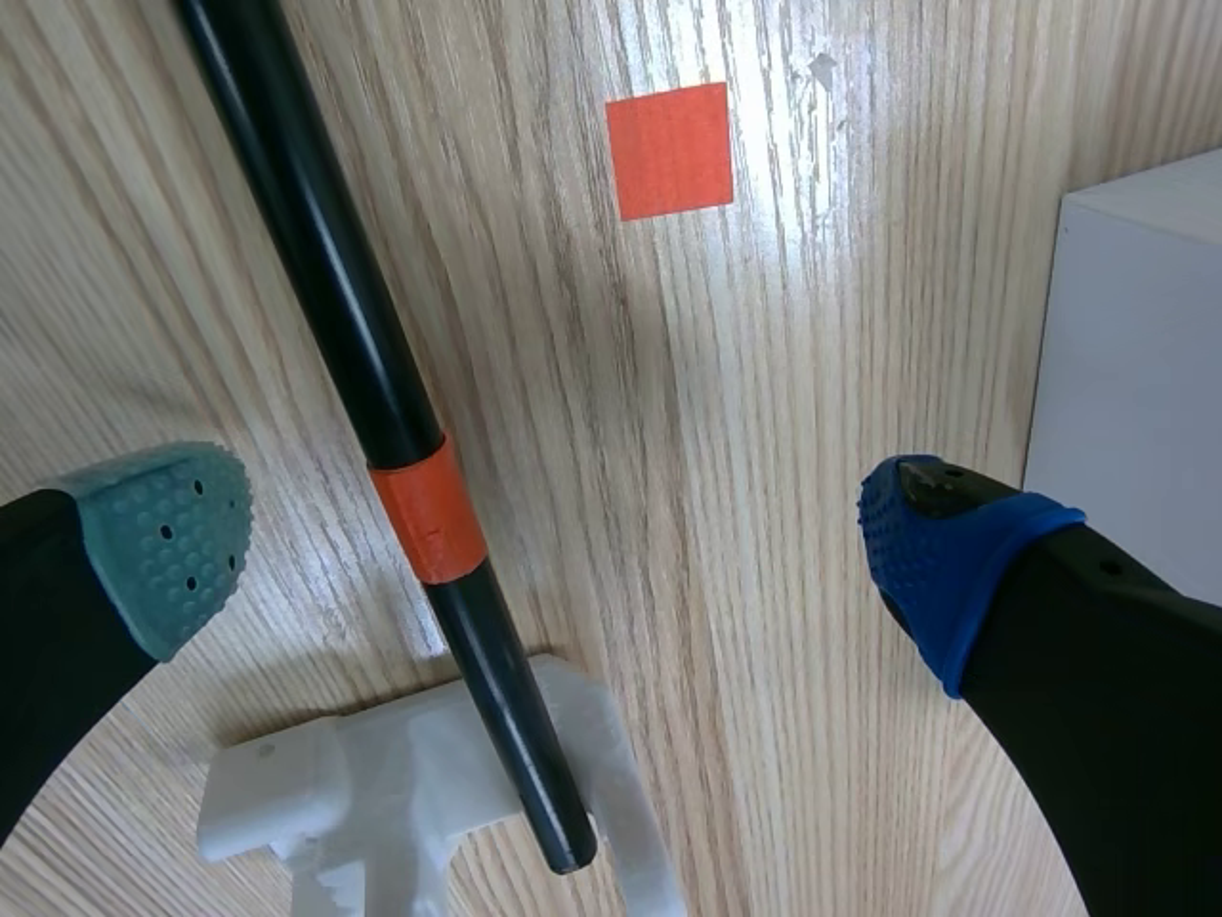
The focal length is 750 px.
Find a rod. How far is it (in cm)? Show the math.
Pixel: (365, 365)
Edge pixels: (359, 441), (434, 411)
Size in the image = sqrt((434 - 359)^2 + (441 - 411)^2) = 81 px
Physical size: about 1.1 cm
Distance from the camera = focal length * physical size / size in the image = 750 * 1.1 / 81 = 10.2 cm
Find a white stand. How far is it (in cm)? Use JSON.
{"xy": [380, 803], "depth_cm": 14.8}
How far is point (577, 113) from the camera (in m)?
0.12
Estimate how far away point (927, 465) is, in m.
0.10
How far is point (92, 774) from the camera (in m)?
0.16
